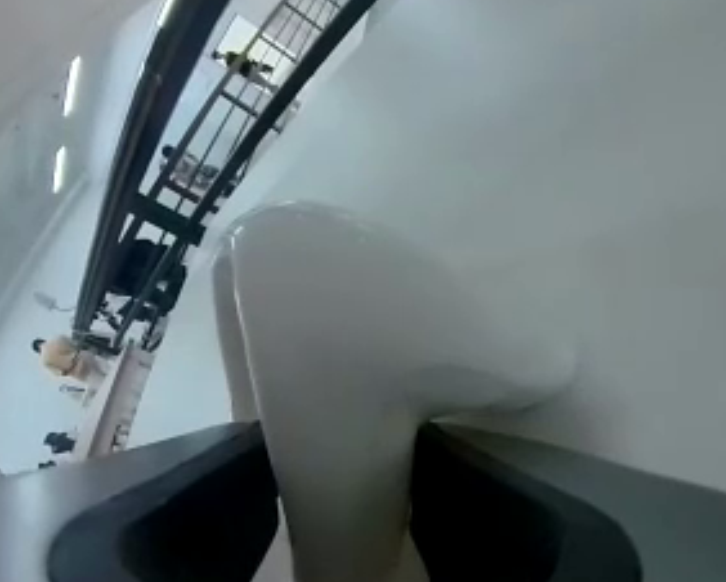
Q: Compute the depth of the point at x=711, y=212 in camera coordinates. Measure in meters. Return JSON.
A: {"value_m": 0.096}
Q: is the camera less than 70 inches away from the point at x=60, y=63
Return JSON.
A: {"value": false}
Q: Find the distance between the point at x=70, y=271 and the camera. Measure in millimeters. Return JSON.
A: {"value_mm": 6830}
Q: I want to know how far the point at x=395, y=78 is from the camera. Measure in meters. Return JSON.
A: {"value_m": 0.326}
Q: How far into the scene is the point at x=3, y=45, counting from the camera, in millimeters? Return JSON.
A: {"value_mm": 2294}
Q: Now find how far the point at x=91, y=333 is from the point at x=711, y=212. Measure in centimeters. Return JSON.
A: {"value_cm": 281.5}
